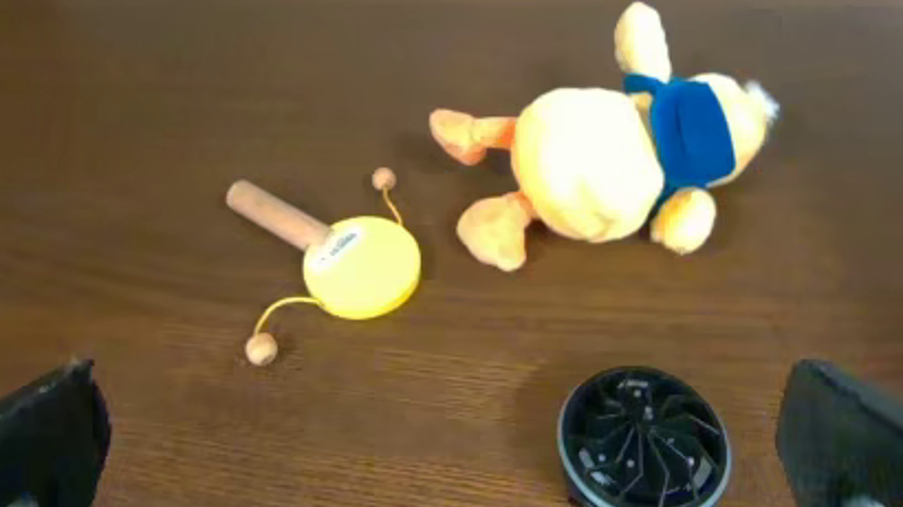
<question>From the camera's view, which way should the gripper move to reach the black ribbed wheel: left or right?
a: left
b: right</question>
<answer>b: right</answer>
<question>Trimming the image from the top edge downward, which of the black ribbed wheel or the rattle stays visible longer?
a: the rattle
b: the black ribbed wheel</question>
<answer>b: the black ribbed wheel</answer>
<question>To crop the black ribbed wheel out of the photo while keeping the rattle, which edge should you trim from: top or bottom?
a: bottom
b: top</question>
<answer>a: bottom</answer>
<question>Which is nearer the left edge of the frame, the black ribbed wheel or the rattle?
a: the black ribbed wheel
b: the rattle</question>
<answer>b: the rattle</answer>
